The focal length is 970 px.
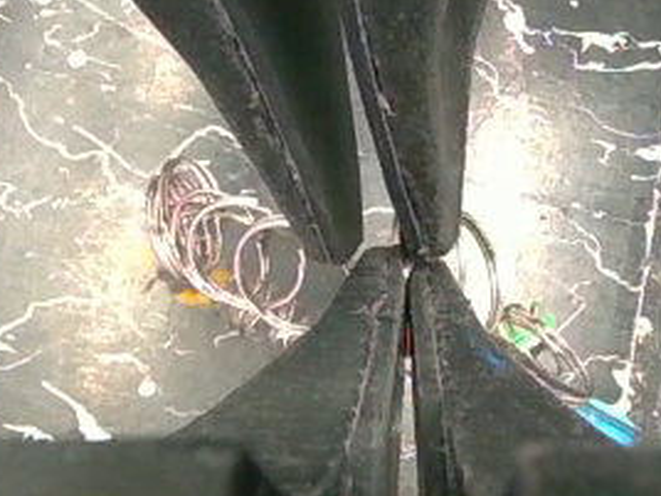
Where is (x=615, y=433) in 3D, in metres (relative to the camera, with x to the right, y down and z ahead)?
(0.122, 0.079, 0.411)

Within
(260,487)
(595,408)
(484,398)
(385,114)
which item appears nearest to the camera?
(260,487)

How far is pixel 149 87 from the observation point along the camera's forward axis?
1.329 ft

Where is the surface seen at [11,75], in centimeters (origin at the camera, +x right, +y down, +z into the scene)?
(-12.9, -7.1, 40.0)

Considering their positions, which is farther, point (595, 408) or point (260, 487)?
point (595, 408)

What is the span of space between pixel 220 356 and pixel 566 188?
164mm

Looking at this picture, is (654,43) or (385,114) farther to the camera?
(654,43)

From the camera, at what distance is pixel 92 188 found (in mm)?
399

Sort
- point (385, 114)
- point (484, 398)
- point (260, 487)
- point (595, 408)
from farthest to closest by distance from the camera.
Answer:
point (595, 408) → point (385, 114) → point (484, 398) → point (260, 487)

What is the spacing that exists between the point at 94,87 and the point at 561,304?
0.709ft

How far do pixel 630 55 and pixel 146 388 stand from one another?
25.5 cm

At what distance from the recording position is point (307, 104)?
4.68 inches

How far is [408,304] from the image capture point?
0.409 ft

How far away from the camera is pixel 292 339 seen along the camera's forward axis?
402 mm

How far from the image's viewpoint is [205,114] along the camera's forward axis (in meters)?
0.406

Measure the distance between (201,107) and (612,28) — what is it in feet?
0.621

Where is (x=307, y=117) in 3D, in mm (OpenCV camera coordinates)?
(-3, -16, 119)

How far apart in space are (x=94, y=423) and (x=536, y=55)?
24.1 cm

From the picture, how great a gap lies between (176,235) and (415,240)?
0.907ft

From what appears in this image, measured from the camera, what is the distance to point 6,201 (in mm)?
396

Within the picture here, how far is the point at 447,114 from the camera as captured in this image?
11.5 cm

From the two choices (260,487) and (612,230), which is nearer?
(260,487)

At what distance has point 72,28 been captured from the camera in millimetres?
405
